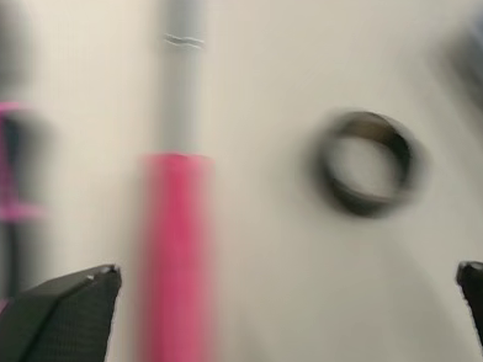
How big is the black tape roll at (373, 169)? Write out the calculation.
Real size: about 3.9 cm
Edges: (327, 131), (407, 197)
Apparent size = sqrt((407 - 327)^2 + (197 - 131)^2) = 104 px
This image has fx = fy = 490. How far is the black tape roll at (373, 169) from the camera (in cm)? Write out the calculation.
Depth = focal length * real size / apparent size = 490 * 3.9 / 104 = 18.4 cm
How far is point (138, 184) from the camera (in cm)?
16.2
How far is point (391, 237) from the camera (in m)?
0.176
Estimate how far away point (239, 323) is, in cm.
15.6
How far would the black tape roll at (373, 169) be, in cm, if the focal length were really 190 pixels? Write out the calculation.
Depth = focal length * real size / apparent size = 190 * 3.9 / 104 = 7.1 cm
